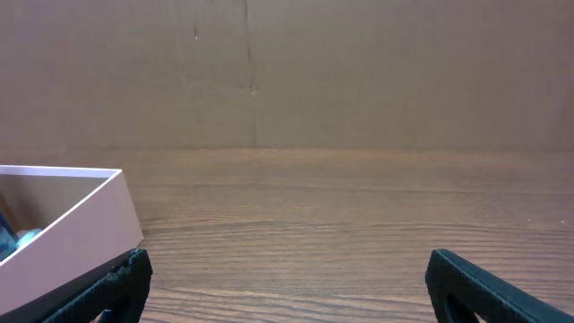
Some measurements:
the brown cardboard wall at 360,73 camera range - 56.1cm.
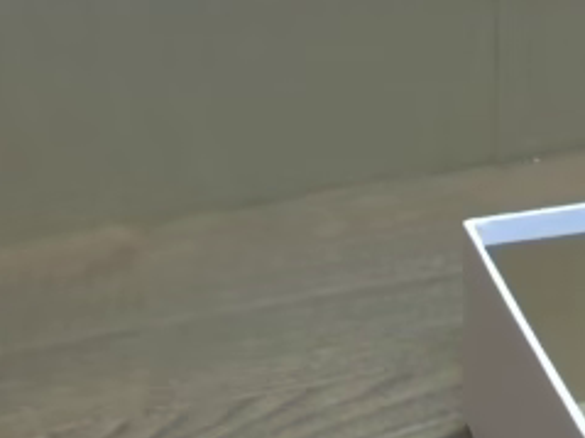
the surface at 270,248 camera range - 54.9cm.
